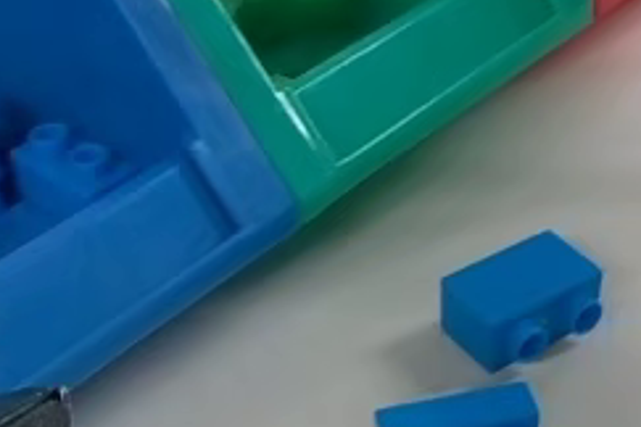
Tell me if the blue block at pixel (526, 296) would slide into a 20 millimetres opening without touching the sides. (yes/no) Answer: no
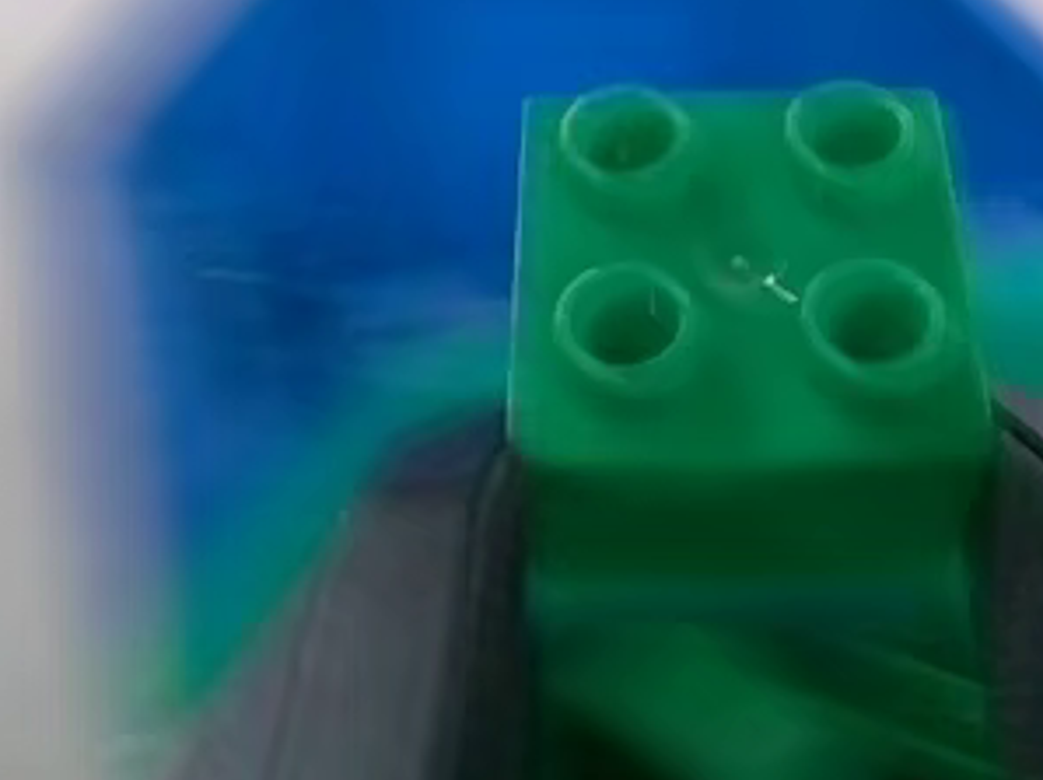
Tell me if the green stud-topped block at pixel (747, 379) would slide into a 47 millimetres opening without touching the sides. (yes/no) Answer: yes
